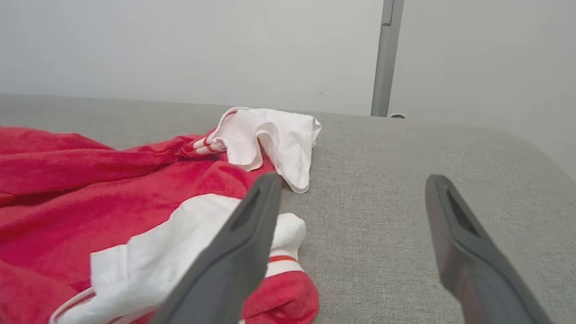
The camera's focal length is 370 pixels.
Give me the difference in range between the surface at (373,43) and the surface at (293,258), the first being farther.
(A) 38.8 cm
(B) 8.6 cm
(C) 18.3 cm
A
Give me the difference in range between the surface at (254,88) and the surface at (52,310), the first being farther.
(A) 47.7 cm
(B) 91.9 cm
A
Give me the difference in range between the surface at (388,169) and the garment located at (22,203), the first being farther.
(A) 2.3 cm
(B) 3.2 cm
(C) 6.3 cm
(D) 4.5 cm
C
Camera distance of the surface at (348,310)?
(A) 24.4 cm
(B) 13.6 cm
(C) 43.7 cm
A
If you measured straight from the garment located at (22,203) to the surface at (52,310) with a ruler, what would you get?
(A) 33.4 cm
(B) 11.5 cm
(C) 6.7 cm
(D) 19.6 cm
B
